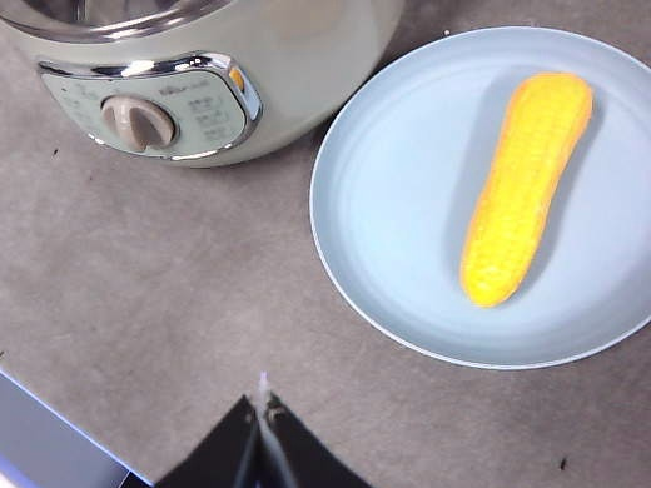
### Excluding the object nearer the left edge of the view, which one remains, the corn or the lid?
the corn

### An arrow drawn on the photo from the lid to the corn points which way horizontally, right or left?
right

